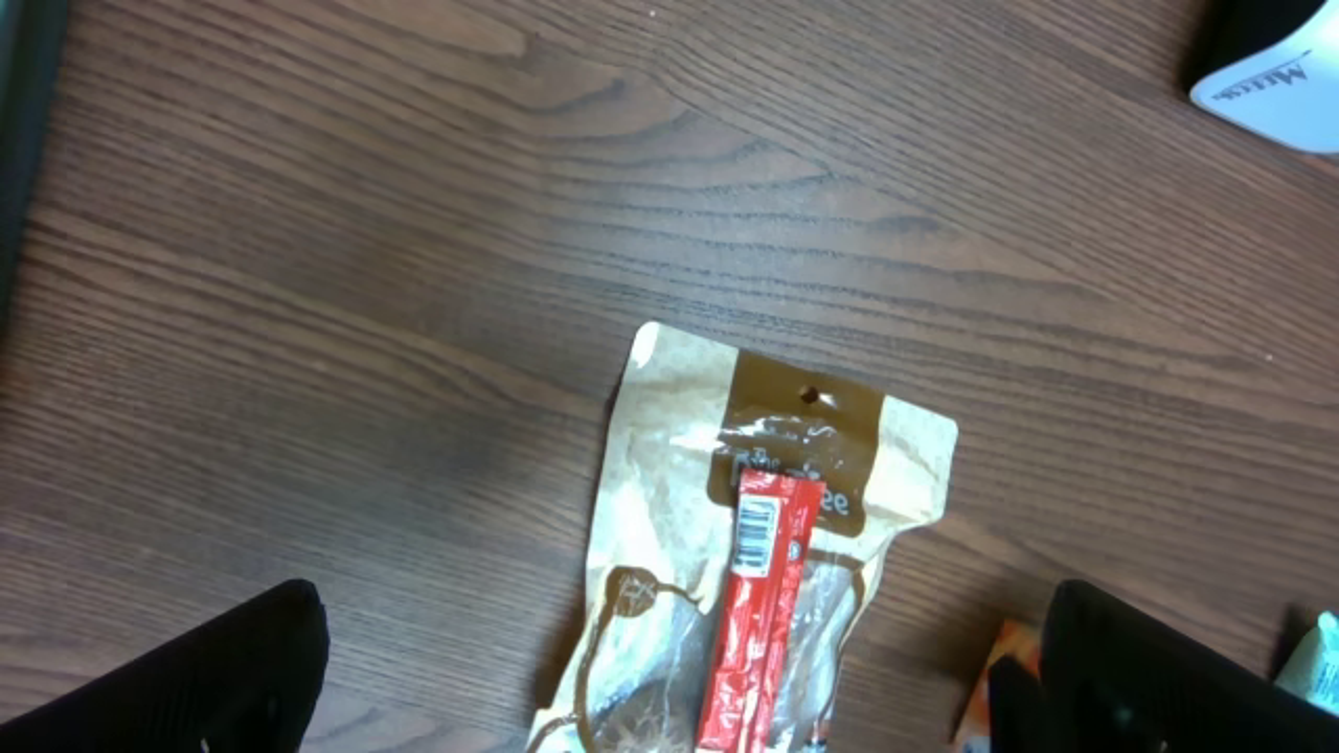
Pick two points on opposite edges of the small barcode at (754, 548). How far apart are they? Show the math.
Physical size ≈ 3.3 cm
Edges: (751, 577), (760, 496)
Apparent size = √((760 − 751)² + (577 − 496)²) = 81 px
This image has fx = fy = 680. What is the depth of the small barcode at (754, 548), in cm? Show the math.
Depth = focal length × physical size / apparent size = 680 × 3.3 / 81 = 27.7 cm
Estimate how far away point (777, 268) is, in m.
0.286
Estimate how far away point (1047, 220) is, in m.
0.302
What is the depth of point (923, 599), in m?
0.326
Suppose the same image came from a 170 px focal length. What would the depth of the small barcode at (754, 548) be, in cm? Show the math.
Depth = focal length × physical size / apparent size = 170 × 3.3 / 81 = 6.9 cm
